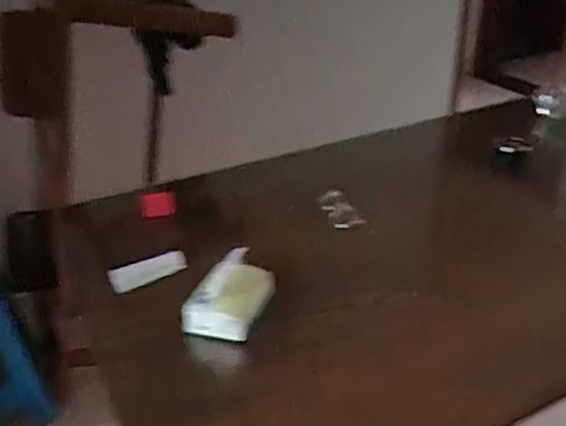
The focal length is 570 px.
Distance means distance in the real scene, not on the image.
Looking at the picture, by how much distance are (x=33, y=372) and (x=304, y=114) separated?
3.510 ft

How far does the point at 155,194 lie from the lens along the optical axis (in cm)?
129.8

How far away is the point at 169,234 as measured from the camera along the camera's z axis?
152.8 cm

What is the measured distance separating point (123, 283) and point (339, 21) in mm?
636

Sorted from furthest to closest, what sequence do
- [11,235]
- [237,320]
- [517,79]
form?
[517,79] → [11,235] → [237,320]

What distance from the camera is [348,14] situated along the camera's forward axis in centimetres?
110.9

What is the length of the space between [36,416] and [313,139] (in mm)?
1122

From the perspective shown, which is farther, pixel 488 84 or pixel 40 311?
pixel 488 84

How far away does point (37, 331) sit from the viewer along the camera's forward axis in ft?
5.63

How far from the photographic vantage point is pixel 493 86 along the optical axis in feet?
6.17

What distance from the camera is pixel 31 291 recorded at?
1.66 metres

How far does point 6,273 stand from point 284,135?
903 mm

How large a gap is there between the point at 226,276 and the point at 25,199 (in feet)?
2.66

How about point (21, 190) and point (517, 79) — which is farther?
point (517, 79)

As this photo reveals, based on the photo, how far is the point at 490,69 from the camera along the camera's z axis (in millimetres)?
1805

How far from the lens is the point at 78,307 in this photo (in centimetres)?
165.0

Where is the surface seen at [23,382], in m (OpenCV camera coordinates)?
(-0.739, 0.482, 1.634)

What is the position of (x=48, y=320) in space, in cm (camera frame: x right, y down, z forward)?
(-68.6, 31.4, 167.6)

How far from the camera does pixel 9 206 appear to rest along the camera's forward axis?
59.40 inches

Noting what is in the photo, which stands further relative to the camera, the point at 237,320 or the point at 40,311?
the point at 40,311

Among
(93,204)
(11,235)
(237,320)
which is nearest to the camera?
(237,320)

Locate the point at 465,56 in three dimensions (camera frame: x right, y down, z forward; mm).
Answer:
(579, -496, 1818)

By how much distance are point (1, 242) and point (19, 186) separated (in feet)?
0.75
